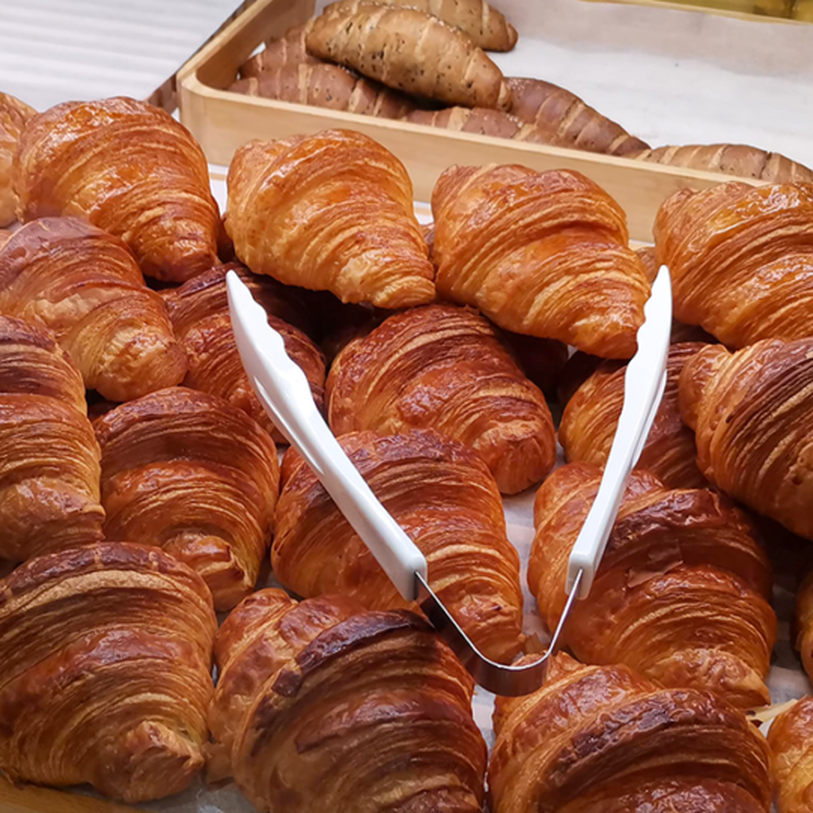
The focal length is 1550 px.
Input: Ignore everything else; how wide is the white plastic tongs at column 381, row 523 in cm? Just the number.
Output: 16.4
